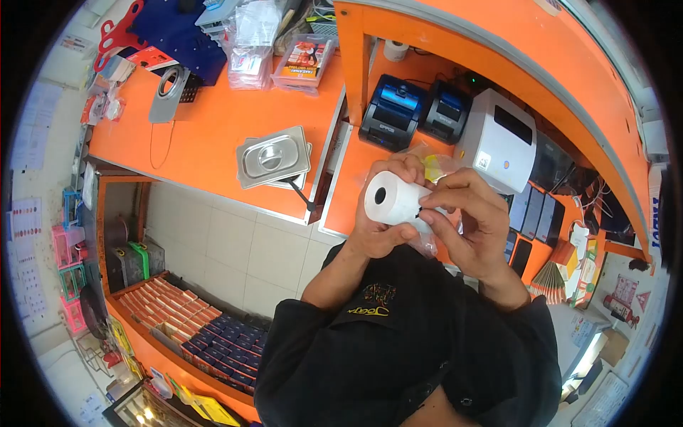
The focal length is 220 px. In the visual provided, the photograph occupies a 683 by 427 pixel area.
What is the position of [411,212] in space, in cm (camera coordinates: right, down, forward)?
(6.6, -0.7, 19.9)

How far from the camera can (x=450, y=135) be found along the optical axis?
488 millimetres

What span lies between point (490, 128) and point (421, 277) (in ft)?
1.14

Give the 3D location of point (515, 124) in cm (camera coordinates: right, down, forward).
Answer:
(40.5, -22.1, 35.2)

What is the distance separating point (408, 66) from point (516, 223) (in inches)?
23.20

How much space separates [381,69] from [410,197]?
1.772ft

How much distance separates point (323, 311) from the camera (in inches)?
13.27

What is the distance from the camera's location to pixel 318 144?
55.7 cm

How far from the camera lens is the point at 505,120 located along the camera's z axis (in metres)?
0.35

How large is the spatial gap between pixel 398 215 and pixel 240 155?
0.43 meters

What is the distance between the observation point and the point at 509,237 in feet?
1.74

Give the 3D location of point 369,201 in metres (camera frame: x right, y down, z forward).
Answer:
(0.028, -0.018, 0.221)

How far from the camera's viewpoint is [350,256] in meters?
0.30

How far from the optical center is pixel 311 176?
0.56 m

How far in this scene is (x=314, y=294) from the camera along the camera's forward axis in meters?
0.36

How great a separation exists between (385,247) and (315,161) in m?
0.40

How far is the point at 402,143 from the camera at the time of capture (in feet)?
1.67
